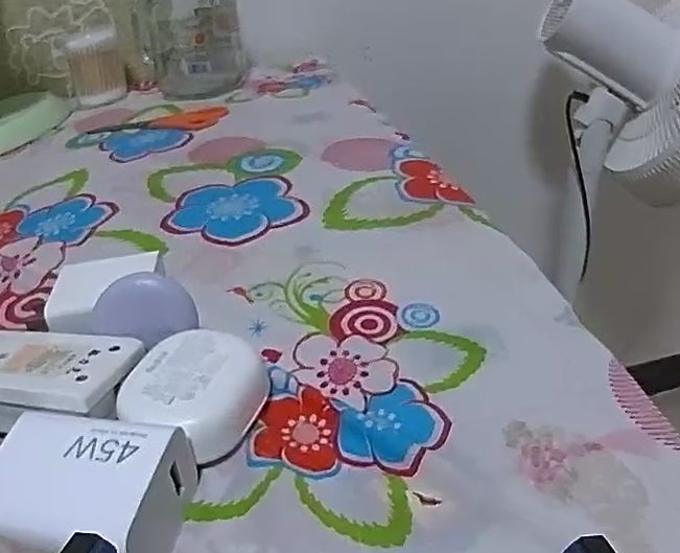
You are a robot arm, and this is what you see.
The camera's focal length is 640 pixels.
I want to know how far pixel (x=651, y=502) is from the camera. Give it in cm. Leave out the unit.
16.6
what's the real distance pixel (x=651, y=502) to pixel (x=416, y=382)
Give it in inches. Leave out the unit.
3.5
